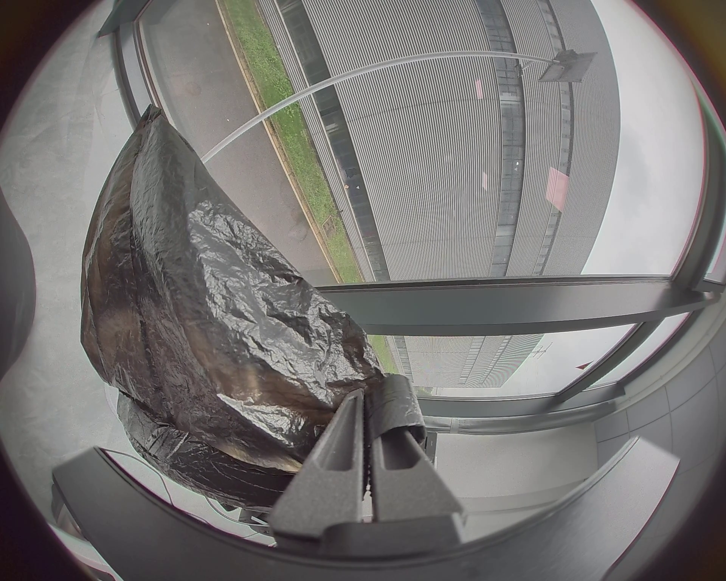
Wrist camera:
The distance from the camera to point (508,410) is 123.8 cm.
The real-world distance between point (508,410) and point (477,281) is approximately 145.8 cm.
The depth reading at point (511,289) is 53.1 cm.
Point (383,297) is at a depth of 65.2 cm.
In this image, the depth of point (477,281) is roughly 59.4 cm.
